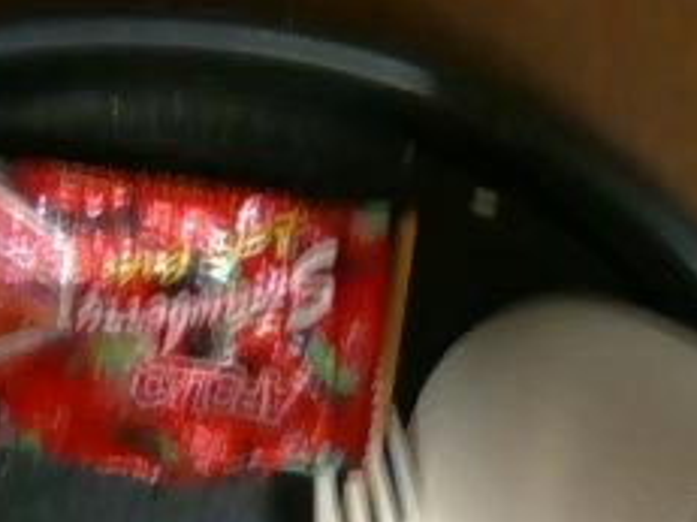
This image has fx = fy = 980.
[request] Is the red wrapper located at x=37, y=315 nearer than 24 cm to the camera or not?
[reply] yes
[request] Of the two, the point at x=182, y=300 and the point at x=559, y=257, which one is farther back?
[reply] That would be the point at x=559, y=257.
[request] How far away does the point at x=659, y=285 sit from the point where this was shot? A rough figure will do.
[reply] The camera is 22 cm from the point at x=659, y=285.
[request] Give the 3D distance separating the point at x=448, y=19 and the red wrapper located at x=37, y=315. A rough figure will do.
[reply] About 11 cm apart.
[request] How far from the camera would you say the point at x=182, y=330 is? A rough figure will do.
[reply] 19 cm or so.
